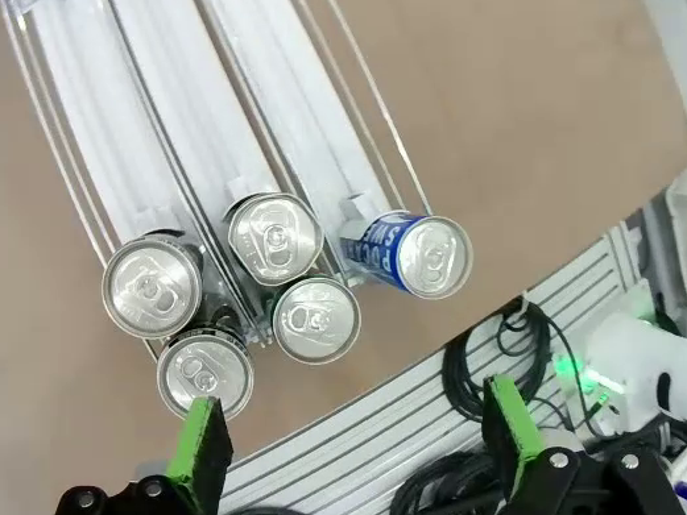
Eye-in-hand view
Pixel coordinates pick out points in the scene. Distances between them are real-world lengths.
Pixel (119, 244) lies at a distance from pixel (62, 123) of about eleven centimetres.
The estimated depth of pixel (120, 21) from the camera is thirty-four centimetres.
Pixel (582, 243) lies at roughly forty-nine centimetres from the camera.
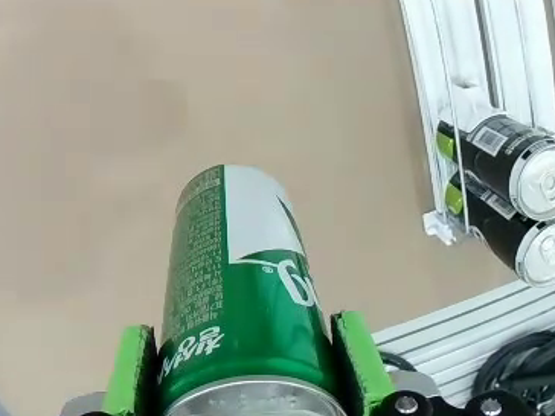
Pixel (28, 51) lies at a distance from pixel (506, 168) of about thirty-seven centimetres.
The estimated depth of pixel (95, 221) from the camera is forty-six centimetres.
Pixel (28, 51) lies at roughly thirty-nine centimetres from the camera.
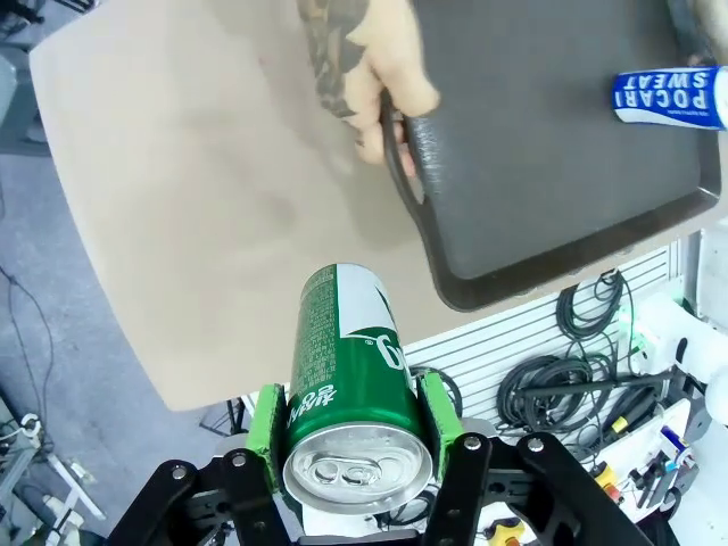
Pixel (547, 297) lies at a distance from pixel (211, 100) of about sixty-nine centimetres.
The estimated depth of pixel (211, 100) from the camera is forty-four centimetres.
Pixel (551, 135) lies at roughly thirty-two centimetres from the camera.
